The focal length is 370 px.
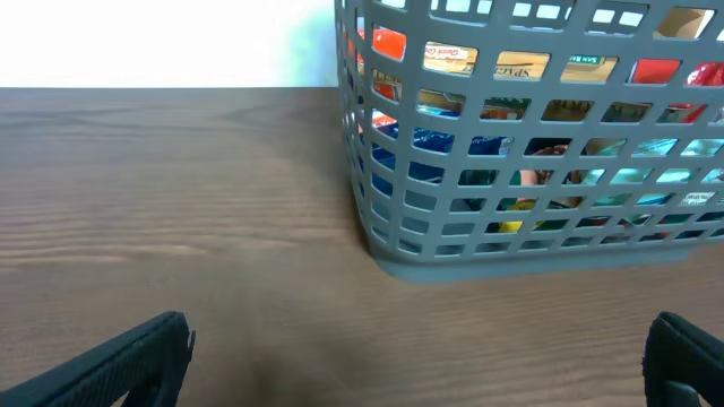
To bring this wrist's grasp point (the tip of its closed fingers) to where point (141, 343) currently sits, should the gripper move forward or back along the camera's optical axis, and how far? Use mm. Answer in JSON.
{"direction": "back", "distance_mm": 18}

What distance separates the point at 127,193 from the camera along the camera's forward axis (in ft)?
1.162

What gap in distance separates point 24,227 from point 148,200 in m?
0.095

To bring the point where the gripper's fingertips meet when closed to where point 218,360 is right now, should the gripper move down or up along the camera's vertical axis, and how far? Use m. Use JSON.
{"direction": "down", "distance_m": 0.068}

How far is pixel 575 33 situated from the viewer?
160 mm

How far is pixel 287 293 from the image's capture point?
11.21 inches

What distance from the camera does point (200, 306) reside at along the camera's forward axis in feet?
0.878

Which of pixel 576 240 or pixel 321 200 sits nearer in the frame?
pixel 576 240

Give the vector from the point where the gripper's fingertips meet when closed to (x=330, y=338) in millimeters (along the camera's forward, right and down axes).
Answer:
(164, -22, 61)

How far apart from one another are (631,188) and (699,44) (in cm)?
10.2

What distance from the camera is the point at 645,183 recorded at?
24.5cm

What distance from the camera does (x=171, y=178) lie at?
0.380 meters

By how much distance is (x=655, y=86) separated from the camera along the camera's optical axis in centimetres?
18.6

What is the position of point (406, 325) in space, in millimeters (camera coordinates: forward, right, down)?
(274, 32, 90)

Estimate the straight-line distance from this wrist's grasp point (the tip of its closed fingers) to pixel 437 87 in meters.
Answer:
0.126

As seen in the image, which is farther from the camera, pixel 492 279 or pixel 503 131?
pixel 492 279

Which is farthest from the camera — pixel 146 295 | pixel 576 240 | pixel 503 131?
pixel 576 240

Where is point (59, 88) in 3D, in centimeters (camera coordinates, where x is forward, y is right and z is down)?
(50.8, -42.6, -16.2)

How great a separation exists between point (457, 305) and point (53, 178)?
1.324 feet

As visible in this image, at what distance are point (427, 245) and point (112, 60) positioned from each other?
0.519m

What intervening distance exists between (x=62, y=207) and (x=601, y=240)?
0.467m

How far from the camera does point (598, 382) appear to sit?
0.235 feet

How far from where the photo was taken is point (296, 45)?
552 millimetres

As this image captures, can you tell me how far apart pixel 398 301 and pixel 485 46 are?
19.6 cm

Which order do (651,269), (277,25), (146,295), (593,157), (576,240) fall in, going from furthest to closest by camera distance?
(277,25), (651,269), (576,240), (146,295), (593,157)

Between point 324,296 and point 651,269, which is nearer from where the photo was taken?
point 324,296

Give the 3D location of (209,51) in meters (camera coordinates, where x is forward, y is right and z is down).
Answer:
(0.529, -0.224, -0.222)
